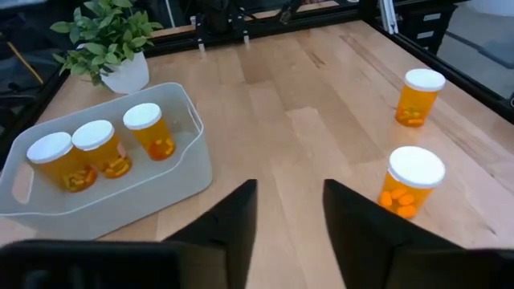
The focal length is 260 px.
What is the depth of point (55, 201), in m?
0.310
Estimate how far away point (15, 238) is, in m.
0.286
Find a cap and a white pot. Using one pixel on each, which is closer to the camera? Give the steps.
Cap: pixel (52, 145), depth ≈ 29.4 cm
White pot: pixel (125, 80), depth ≈ 45.5 cm
Depths: 29.4 < 45.5
Answer: cap
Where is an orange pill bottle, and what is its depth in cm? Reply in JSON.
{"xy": [416, 171], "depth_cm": 22.6}
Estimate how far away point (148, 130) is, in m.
0.310
